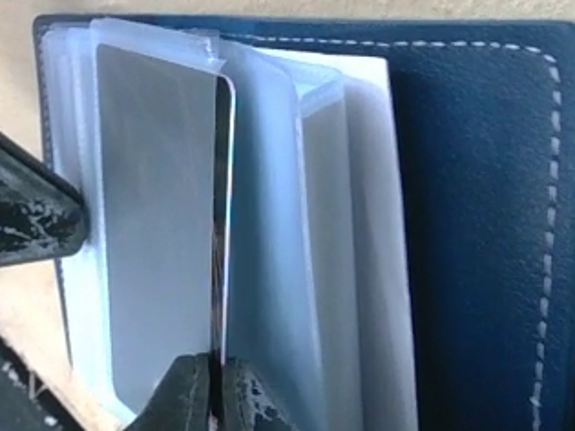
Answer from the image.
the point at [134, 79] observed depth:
16 centimeters
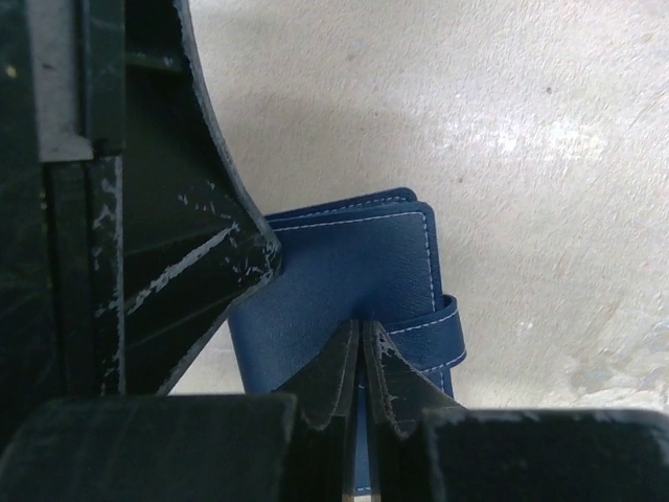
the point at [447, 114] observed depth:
15 centimeters
